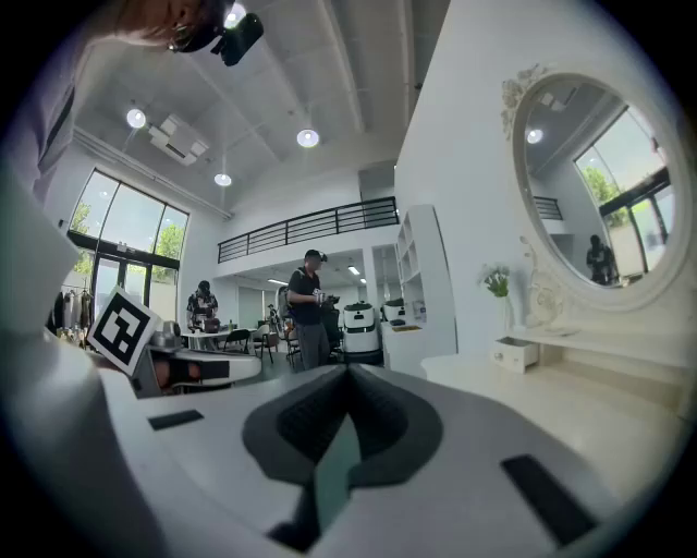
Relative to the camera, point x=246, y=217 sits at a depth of 4.69 metres.
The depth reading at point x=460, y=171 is 0.79 metres.
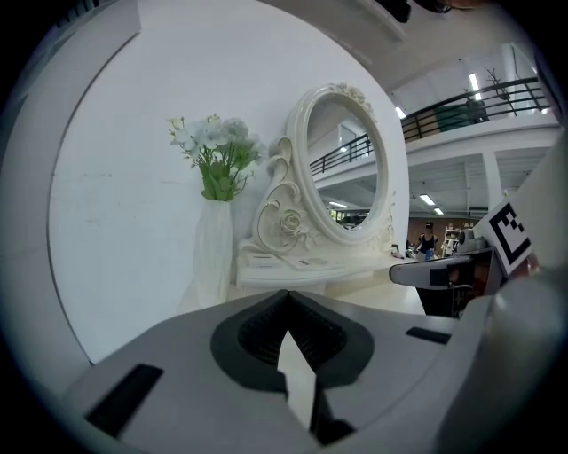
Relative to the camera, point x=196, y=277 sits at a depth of 0.21 metres.
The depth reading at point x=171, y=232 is 0.28 metres.
